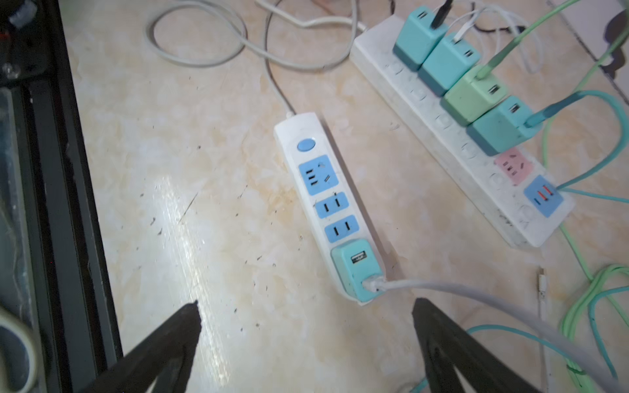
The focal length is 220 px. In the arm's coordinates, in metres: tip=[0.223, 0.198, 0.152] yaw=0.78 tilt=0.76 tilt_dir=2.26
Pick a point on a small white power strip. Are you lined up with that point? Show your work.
Small white power strip: pixel (337, 216)
Spot straight below the gripper: (291, 279)
Error right in the image ≈ 0.044 m
Error up in the image ≈ 0.058 m
Image right, in the arm's axes = (cos(yaw), sin(yaw)) = (cos(0.78), sin(0.78)) = (0.711, 0.703)
Image up, in the arm's axes = (-sin(yaw), cos(yaw)) = (-0.703, 0.711)
Move = error right × image right + error up × image up = 0.044 × (0.711, 0.703) + 0.058 × (-0.703, 0.711) = (-0.009, 0.072) m
New position = tip + move = (0.223, 0.198) + (-0.009, 0.072) = (0.214, 0.270) m
Distance to move = √((-0.009)² + 0.072²) = 0.073 m
Lined up (within 0.02 m)? 0.073 ≥ 0.02, so no
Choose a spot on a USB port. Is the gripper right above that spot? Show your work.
USB port: pixel (361, 255)
Spot straight below the gripper: (291, 279)
Error right in the image ≈ 0.059 m
Error up in the image ≈ 0.022 m
Image right, in the arm's axes = (cos(yaw), sin(yaw)) = (cos(0.78), sin(0.78)) = (0.711, 0.703)
Image up, in the arm's axes = (-sin(yaw), cos(yaw)) = (-0.703, 0.711)
Move = error right × image right + error up × image up = 0.059 × (0.711, 0.703) + 0.022 × (-0.703, 0.711) = (0.026, 0.057) m
New position = tip + move = (0.223, 0.198) + (0.026, 0.057) = (0.249, 0.255) m
Distance to move = √(0.026² + 0.057²) = 0.063 m
Lined up (within 0.02 m)? 0.063 ≥ 0.02, so no
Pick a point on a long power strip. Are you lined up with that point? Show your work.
Long power strip: pixel (521, 221)
Spot straight below the gripper: (291, 279)
Error right in the image ≈ 0.239 m
Error up in the image ≈ 0.053 m
Image right, in the arm's axes = (cos(yaw), sin(yaw)) = (cos(0.78), sin(0.78)) = (0.711, 0.703)
Image up, in the arm's axes = (-sin(yaw), cos(yaw)) = (-0.703, 0.711)
Move = error right × image right + error up × image up = 0.239 × (0.711, 0.703) + 0.053 × (-0.703, 0.711) = (0.133, 0.206) m
New position = tip + move = (0.223, 0.198) + (0.133, 0.206) = (0.356, 0.404) m
Distance to move = √(0.133² + 0.206²) = 0.245 m
Lined up (within 0.02 m)? 0.245 ≥ 0.02, so no
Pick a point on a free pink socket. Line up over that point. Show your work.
Free pink socket: pixel (516, 167)
Spot straight below the gripper: (291, 279)
Error right in the image ≈ 0.250 m
Error up in the image ≈ 0.111 m
Image right, in the arm's axes = (cos(yaw), sin(yaw)) = (cos(0.78), sin(0.78)) = (0.711, 0.703)
Image up, in the arm's axes = (-sin(yaw), cos(yaw)) = (-0.703, 0.711)
Move = error right × image right + error up × image up = 0.250 × (0.711, 0.703) + 0.111 × (-0.703, 0.711) = (0.100, 0.255) m
New position = tip + move = (0.223, 0.198) + (0.100, 0.255) = (0.323, 0.453) m
Distance to move = √(0.100² + 0.255²) = 0.274 m
Lined up already (within 0.02 m)? 0.274 ≥ 0.02, so no
